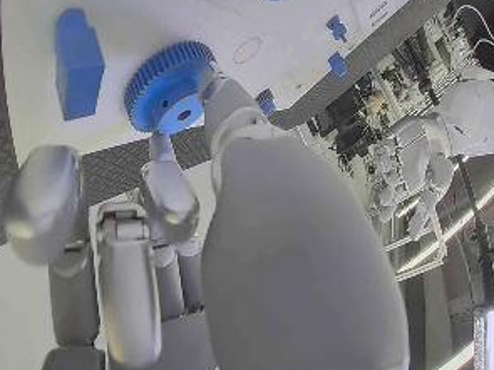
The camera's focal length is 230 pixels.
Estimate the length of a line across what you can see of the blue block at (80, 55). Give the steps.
Actual span: about 3.0 cm
Opposite edges: (80, 9), (80, 118)
Span in the image = 118 - 9 = 109 px
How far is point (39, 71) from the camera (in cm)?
7.0
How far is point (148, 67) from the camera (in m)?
0.105
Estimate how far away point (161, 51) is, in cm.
10.7
